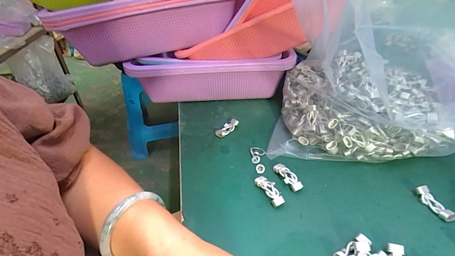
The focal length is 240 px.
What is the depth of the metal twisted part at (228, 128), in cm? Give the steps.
Edges: (217, 136), (237, 120)
True size ≈ 4.4 cm
Apparent size = √((237 - 217)² + (136 - 120)²) = 26 px
Distance = focal length × true size / apparent size = 240 × 4.4 / 26 = 40.6 cm
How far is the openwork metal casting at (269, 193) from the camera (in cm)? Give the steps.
Edges: (258, 176), (282, 204)
True size ≈ 4.5 cm
Apparent size = √((282 - 258)² + (204 - 176)²) = 37 px
Distance = focal length × true size / apparent size = 240 × 4.5 / 37 = 29.2 cm
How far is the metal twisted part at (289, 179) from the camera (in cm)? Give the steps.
Edges: (276, 164), (300, 189)
True size ≈ 4.6 cm
Apparent size = √((300 - 276)² + (189 - 164)²) = 35 px
Distance = focal length × true size / apparent size = 240 × 4.6 / 35 = 31.5 cm
